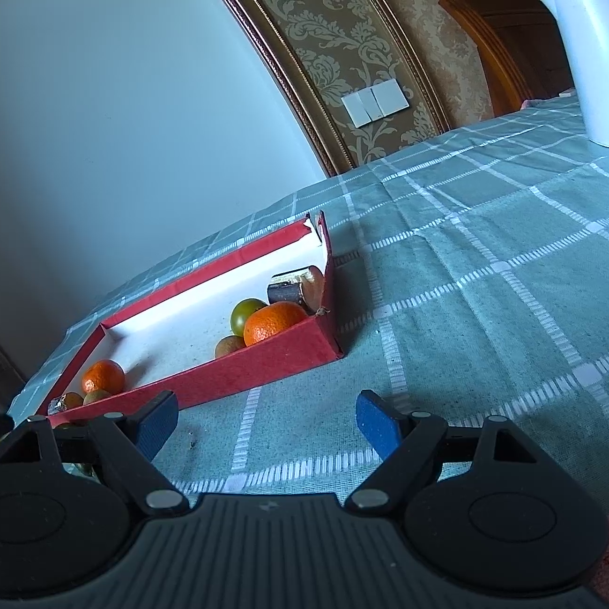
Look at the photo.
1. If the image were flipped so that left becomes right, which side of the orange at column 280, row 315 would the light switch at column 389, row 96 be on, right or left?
left
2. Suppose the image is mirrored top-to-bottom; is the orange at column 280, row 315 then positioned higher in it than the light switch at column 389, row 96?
yes
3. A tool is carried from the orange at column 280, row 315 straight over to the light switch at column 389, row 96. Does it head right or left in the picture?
right
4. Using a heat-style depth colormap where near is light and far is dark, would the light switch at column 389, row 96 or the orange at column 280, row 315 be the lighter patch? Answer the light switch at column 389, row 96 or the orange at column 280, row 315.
the orange
